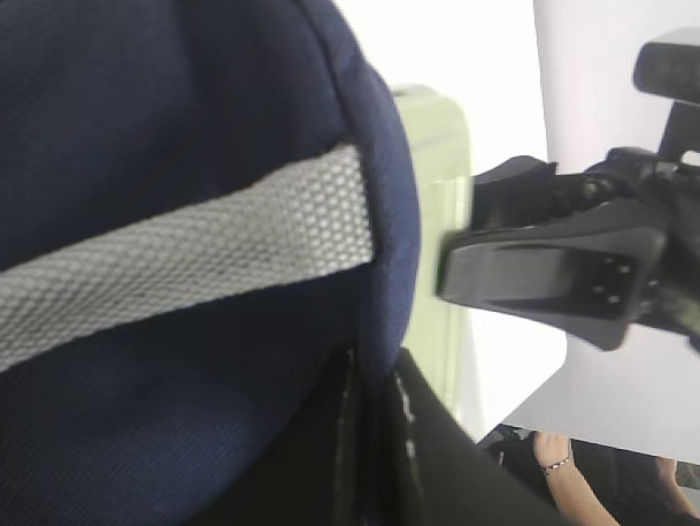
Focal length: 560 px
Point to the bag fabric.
(155, 385)
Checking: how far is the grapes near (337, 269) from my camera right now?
I don't see the grapes anywhere in the frame.
